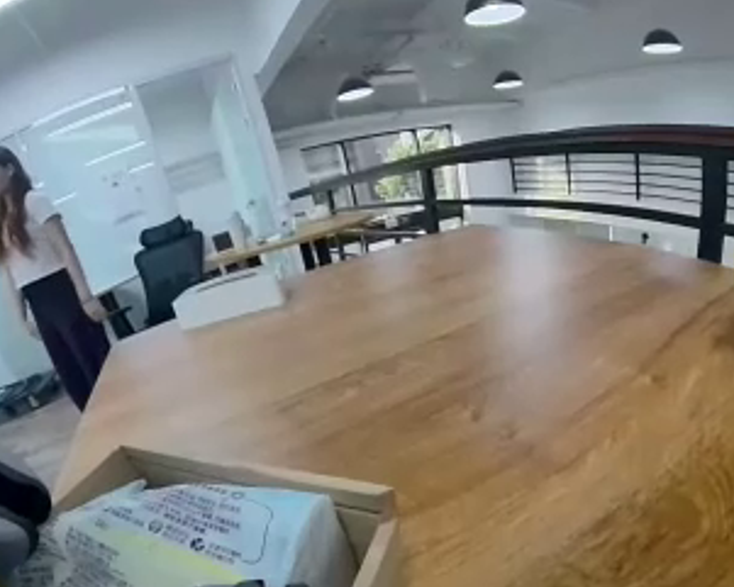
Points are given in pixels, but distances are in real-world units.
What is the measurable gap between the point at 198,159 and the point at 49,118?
137.3cm

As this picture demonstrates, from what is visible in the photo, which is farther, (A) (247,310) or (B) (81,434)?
(A) (247,310)

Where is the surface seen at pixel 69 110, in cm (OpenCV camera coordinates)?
(-235.1, -175.7, 253.1)

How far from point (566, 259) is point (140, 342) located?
79.7 cm

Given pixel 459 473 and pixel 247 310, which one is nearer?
pixel 459 473

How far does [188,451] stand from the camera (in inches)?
10.77

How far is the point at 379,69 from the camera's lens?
5204 mm

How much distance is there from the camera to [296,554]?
0.094 m

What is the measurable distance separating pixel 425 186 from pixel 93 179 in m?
2.719

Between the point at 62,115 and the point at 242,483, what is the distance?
379.8cm

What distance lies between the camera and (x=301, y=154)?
5.561m

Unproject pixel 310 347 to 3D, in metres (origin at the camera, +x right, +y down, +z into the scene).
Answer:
(-0.068, 0.065, 0.452)

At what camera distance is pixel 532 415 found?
0.266 meters

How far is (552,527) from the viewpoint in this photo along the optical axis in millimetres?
171

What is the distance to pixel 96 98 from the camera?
2628 mm

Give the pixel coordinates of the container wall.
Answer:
(247, 481)

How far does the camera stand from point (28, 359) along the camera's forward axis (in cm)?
250.7

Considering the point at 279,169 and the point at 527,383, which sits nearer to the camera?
the point at 527,383
